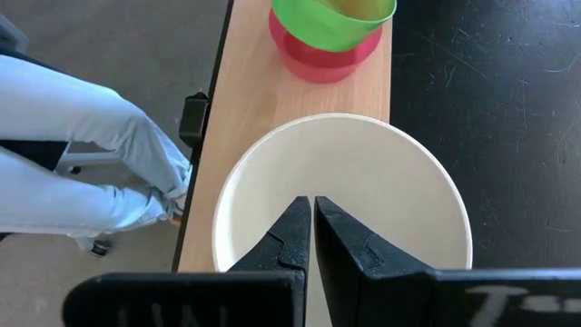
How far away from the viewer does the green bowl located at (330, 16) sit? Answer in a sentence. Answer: Relative to the camera, the green bowl located at (330, 16) sits at a depth of 24.0cm.
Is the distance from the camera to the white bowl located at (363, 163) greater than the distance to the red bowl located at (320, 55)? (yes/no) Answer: No.
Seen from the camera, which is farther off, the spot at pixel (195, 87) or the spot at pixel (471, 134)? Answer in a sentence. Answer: Of the spot at pixel (195, 87) and the spot at pixel (471, 134), the camera is farther from the spot at pixel (195, 87).
